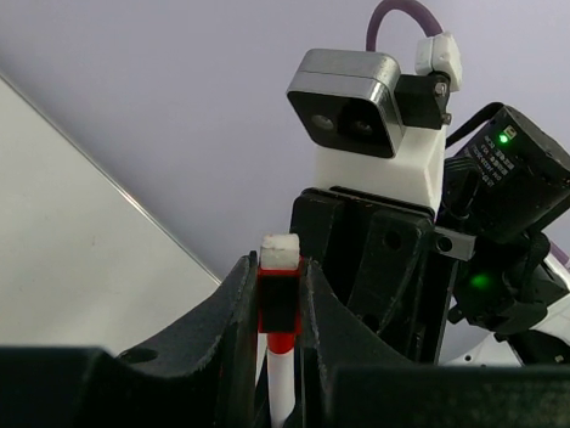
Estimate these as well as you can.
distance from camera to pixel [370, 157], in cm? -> approximately 20.6 centimetres
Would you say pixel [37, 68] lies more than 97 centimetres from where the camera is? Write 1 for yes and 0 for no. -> 0
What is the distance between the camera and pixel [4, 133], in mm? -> approximately 647 millimetres
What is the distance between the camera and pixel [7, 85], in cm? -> approximately 71.3 centimetres
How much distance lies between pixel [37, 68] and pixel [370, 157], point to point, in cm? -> approximately 72.5 centimetres
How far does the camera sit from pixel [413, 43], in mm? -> approximately 655 millimetres
